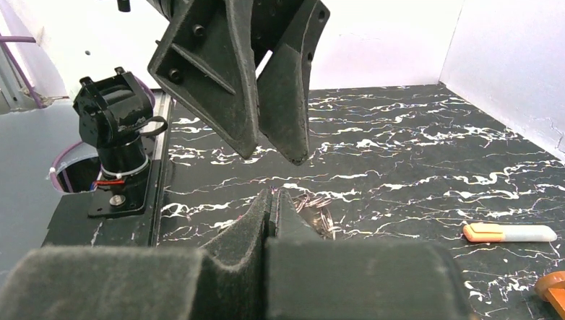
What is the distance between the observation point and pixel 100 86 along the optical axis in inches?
15.27

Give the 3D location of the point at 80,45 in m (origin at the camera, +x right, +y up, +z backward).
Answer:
(-0.249, 0.142, -0.388)

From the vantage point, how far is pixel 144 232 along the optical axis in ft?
1.302

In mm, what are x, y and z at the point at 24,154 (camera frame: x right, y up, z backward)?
(-423, 10, -520)

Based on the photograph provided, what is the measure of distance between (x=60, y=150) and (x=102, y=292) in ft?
2.021

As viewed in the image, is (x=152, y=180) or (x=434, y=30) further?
(x=434, y=30)

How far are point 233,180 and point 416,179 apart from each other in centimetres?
29.2

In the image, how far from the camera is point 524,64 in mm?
644

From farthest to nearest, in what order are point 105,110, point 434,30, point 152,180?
point 434,30 → point 152,180 → point 105,110

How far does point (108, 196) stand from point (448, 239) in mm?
459

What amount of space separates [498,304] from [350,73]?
24.30 inches

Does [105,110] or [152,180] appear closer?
[105,110]

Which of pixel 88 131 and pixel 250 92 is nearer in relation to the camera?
pixel 250 92

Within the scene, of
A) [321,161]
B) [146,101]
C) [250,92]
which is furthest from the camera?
[321,161]

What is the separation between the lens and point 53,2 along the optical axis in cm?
37.5

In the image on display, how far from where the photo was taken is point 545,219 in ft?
1.430

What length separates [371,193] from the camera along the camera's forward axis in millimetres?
469

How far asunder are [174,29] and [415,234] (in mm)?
370

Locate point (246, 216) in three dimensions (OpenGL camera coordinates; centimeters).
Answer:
(-1.2, -1.9, -10.6)

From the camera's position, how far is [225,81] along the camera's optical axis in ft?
0.573

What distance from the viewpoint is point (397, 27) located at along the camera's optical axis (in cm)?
77.5

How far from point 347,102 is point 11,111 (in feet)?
2.319

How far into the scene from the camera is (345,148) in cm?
57.0
